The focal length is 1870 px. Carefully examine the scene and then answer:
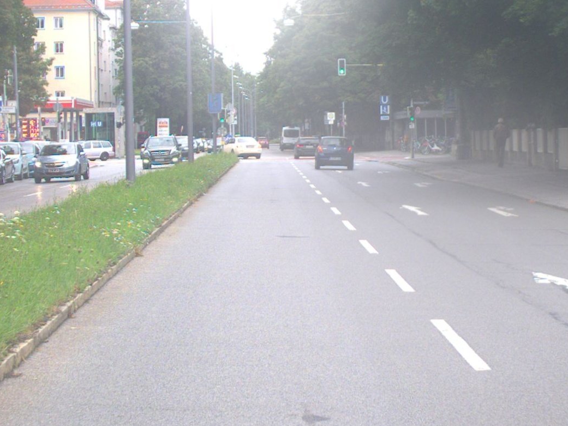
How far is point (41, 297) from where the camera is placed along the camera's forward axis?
13.9 meters

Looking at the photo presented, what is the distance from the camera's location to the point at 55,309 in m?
14.1

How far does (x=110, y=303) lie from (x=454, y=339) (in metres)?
4.07

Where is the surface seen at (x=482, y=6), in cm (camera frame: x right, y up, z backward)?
(619, 639, -5814)

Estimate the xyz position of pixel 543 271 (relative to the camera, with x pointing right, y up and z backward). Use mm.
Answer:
(2960, -670, -21335)

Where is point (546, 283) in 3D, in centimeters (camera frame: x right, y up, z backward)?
(274, -73, -1950)

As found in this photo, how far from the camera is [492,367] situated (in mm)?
12465

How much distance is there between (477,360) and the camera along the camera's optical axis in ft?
41.9

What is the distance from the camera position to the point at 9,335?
1171cm

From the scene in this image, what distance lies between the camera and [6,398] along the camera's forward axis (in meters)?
10.9

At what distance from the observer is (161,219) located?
2717 centimetres

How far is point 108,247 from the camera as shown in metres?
19.4

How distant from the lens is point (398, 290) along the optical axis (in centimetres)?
1857
